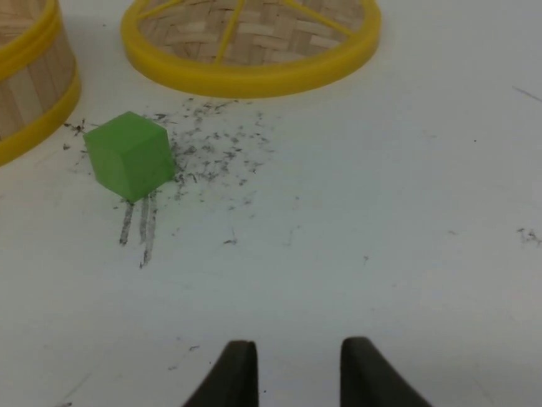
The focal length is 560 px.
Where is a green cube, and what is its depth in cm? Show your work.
Location: (128, 147)
Opposite edges: (113, 118), (150, 193)
Size in pixels = √((150 − 113)² + (193 − 118)²) = 84 px
True size ≈ 4.9 cm
Distance = focal length × true size / size in pixels = 560 × 4.9 / 84 = 32.7 cm
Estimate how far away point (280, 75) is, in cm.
41.0
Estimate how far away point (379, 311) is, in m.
0.270
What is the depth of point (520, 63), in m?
0.439
